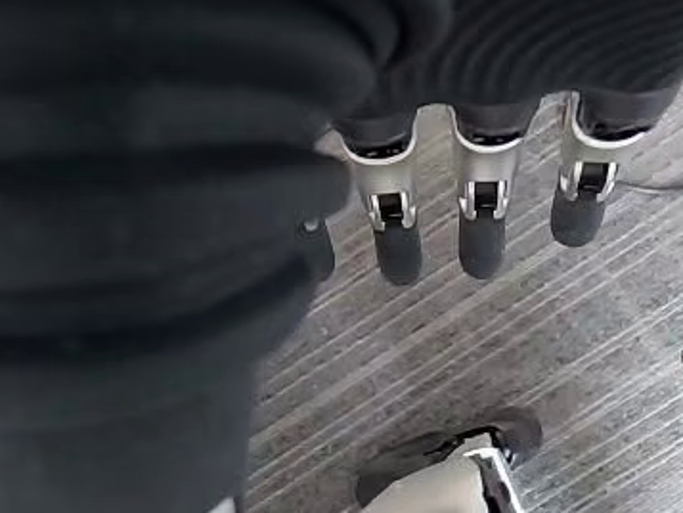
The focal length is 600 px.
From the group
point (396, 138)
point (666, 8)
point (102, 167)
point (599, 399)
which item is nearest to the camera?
point (102, 167)

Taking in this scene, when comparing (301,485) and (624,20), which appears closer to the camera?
(624,20)

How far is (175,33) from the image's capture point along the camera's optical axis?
53 mm

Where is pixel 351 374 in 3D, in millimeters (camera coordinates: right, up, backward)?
(9, -120, -606)

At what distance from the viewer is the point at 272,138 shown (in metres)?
0.068

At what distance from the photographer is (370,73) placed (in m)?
0.081

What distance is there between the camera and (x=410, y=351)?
0.598 meters

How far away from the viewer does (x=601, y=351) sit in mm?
567

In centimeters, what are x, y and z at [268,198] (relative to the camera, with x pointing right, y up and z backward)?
(-0.8, 0.6, -6.7)

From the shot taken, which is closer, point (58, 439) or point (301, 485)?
point (58, 439)

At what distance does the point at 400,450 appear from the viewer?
1.870 ft

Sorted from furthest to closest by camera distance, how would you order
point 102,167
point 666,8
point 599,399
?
point 599,399 → point 666,8 → point 102,167

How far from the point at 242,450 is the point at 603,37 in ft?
0.275

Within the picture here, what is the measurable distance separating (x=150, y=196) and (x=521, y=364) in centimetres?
57.1

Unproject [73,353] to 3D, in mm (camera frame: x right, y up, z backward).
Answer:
(-21, -8, -51)

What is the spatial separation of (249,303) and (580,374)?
1.865 ft

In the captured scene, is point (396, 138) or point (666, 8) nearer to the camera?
point (666, 8)

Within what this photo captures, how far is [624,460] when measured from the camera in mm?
548

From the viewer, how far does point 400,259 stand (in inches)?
8.31

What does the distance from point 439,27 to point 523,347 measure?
532mm

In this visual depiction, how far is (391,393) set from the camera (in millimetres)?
597

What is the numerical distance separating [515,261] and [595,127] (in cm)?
45.5

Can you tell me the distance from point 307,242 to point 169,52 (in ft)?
0.107
